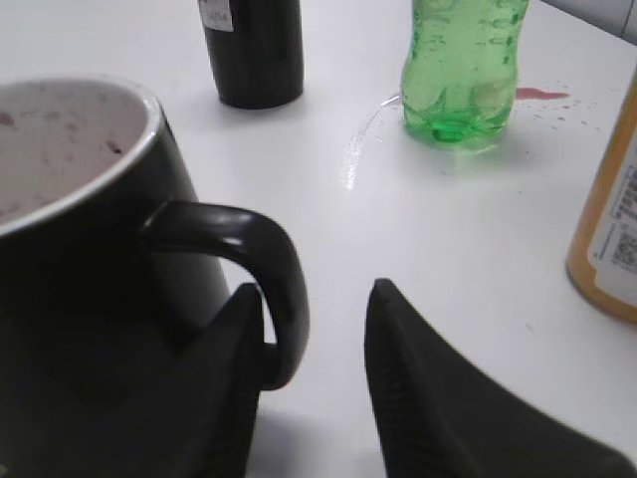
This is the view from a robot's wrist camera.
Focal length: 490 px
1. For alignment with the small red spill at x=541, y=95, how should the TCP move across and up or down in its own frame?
5.4 in right, 0.8 in up.
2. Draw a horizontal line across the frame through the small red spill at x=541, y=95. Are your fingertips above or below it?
Below.
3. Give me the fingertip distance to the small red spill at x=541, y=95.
9.3 in.
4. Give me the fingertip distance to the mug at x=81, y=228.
2.3 in.
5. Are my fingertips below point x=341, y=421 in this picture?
No.
